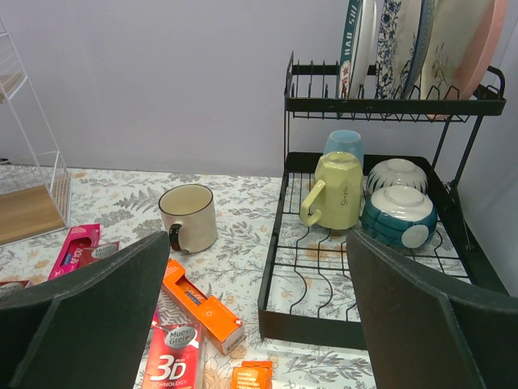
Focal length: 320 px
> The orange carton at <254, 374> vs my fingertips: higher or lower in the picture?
lower
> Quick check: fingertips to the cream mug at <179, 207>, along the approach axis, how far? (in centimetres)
25.5
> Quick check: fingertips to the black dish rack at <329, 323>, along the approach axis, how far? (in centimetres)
3.6
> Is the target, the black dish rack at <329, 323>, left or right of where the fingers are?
right
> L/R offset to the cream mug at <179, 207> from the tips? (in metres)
left: 0.136
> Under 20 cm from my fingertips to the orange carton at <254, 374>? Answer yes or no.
no
